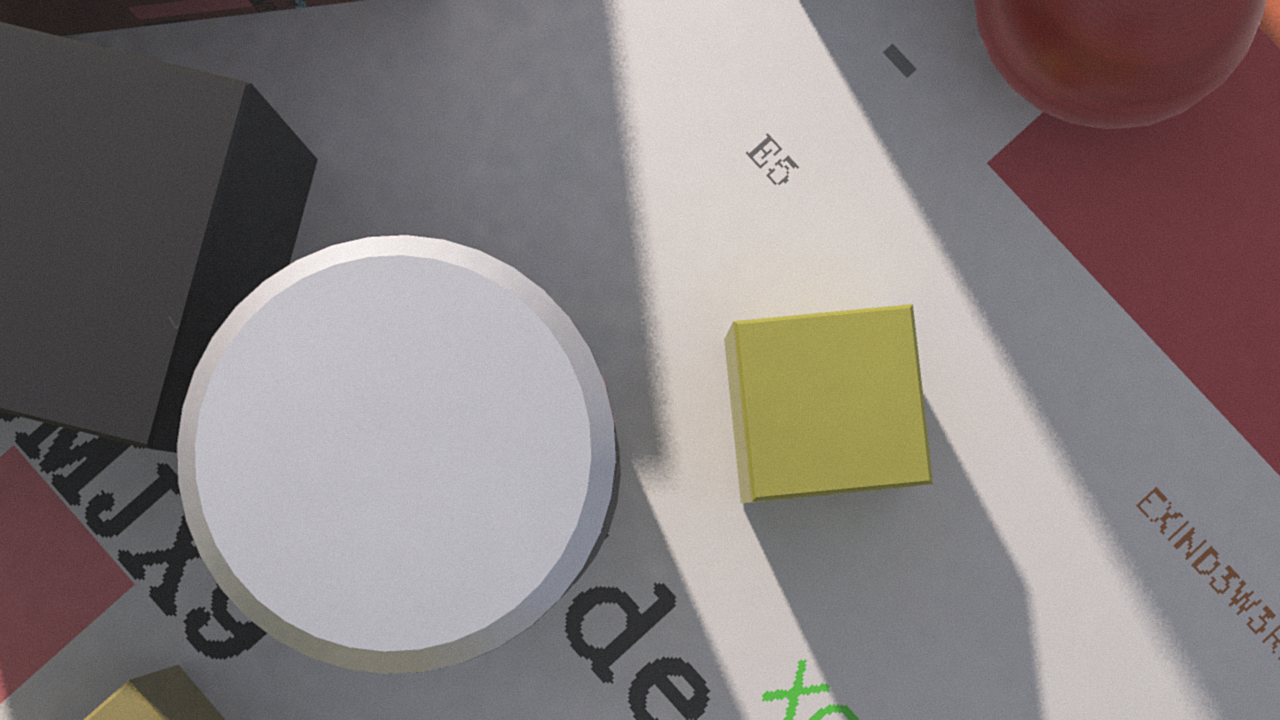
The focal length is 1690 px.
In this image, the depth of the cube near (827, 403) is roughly 35.5 cm.
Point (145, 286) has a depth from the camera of 32.4 cm.
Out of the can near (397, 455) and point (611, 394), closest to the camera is the can near (397, 455).
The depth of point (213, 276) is 33.5 cm.
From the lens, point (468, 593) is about 28.0 cm away.
